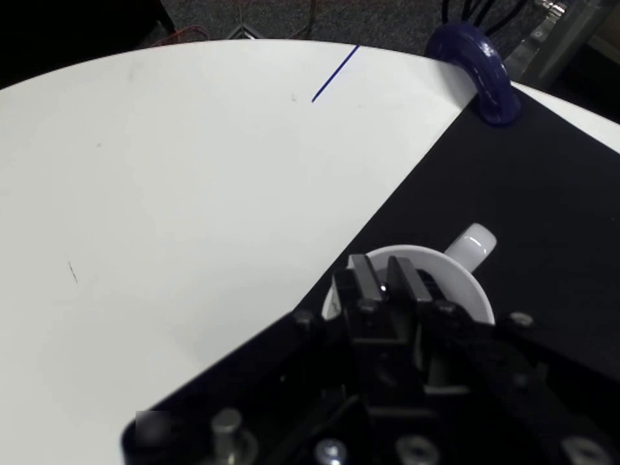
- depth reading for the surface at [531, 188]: 33.9cm
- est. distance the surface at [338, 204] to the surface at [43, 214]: 25.7cm
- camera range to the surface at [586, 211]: 33.1cm
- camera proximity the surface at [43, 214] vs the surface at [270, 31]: the surface at [43, 214]
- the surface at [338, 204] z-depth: 35.3cm
